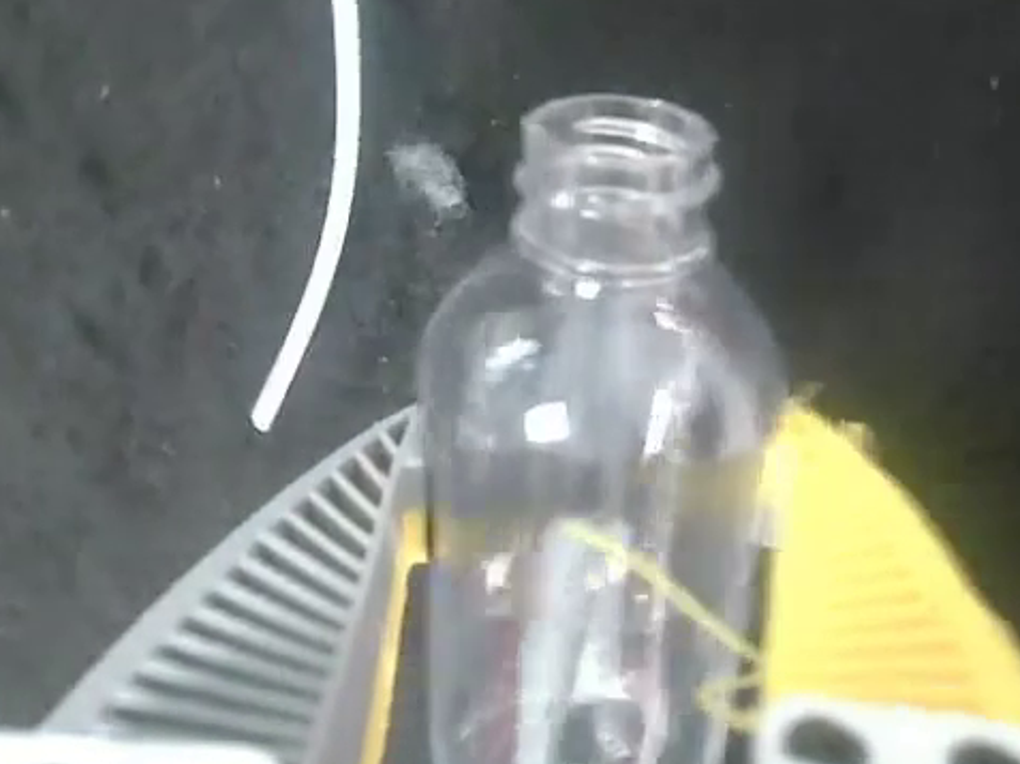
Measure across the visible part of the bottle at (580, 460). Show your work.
Actual span ≈ 4.3 cm
Edges: (424, 460), (760, 460)
Span in pixels = 760 - 424 = 336 px
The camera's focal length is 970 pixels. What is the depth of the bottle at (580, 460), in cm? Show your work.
Depth = focal length × actual span / span in pixels = 970 × 4.3 / 336 = 12.4 cm
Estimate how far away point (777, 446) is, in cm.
12.7
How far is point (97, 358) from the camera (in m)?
0.171
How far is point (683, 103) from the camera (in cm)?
15.7
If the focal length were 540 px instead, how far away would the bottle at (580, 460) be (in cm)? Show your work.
Depth = focal length × actual span / span in pixels = 540 × 4.3 / 336 = 6.9 cm
